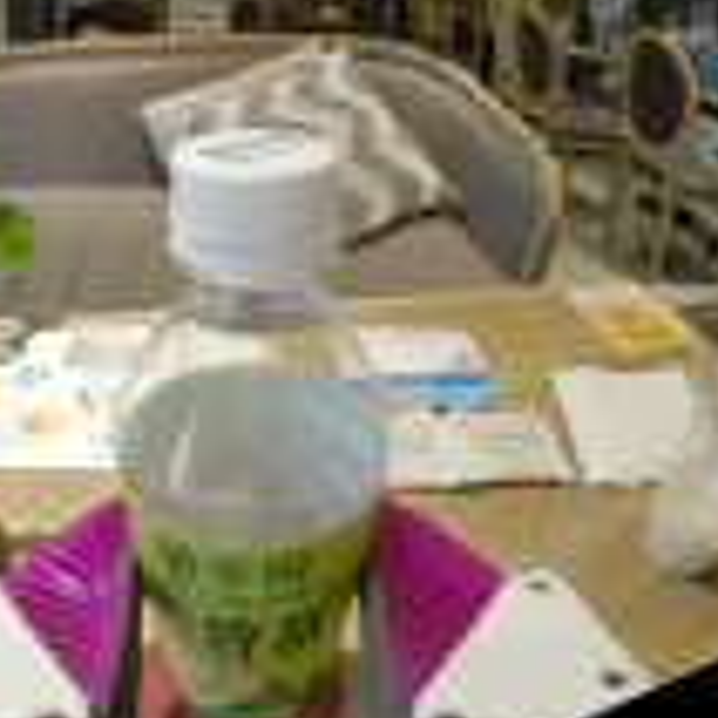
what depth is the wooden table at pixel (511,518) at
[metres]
0.319 metres
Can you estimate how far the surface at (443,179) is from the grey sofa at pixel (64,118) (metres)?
0.840 metres
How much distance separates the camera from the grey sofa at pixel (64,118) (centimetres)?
111.0 centimetres
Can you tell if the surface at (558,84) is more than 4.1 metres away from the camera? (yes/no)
no
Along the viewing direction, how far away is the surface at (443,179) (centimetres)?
115.9 centimetres
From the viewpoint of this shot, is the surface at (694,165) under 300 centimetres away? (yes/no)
yes
